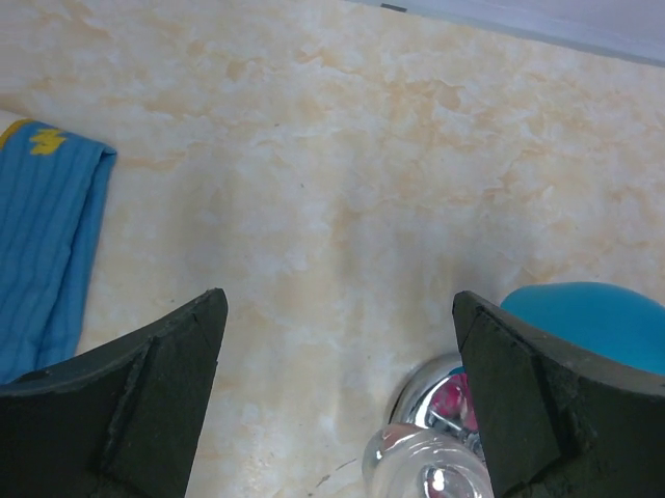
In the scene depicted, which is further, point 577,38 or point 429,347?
point 577,38

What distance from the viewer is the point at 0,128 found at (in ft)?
0.95

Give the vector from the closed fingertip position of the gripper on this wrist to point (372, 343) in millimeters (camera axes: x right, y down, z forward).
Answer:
(29, 63, 203)

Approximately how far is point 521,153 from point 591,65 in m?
0.14

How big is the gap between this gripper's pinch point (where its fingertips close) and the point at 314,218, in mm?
211

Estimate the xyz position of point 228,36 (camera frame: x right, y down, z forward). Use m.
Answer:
(-0.098, -0.189, 0.358)

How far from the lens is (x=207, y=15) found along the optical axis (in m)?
0.36

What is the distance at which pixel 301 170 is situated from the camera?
0.36 metres

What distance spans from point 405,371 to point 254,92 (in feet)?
0.92

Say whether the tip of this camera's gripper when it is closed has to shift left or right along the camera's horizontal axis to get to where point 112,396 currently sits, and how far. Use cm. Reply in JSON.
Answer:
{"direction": "left", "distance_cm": 4.4}

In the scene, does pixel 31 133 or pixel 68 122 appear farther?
pixel 68 122

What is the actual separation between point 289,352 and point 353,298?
7.1 centimetres

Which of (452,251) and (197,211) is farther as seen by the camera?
(452,251)

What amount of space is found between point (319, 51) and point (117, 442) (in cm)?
36.9

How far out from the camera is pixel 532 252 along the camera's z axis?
1.289 feet

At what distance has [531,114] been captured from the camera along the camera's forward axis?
0.41m

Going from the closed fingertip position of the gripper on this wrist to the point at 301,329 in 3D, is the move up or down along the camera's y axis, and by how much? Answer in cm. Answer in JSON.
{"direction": "down", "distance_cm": 4.8}

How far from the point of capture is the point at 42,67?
0.32m

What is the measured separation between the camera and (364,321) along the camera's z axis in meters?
0.35

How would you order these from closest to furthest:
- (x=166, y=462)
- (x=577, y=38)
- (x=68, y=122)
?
1. (x=166, y=462)
2. (x=68, y=122)
3. (x=577, y=38)

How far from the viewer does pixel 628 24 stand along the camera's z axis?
0.43m

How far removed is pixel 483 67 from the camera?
15.97 inches

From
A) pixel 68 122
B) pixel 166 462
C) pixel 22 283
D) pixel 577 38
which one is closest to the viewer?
pixel 166 462

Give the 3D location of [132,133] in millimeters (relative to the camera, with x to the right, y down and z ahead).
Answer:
(-170, -96, 333)

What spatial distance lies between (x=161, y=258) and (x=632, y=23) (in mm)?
525

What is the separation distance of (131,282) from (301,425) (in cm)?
18.0

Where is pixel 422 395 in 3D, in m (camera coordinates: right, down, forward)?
(0.071, 0.122, 0.338)
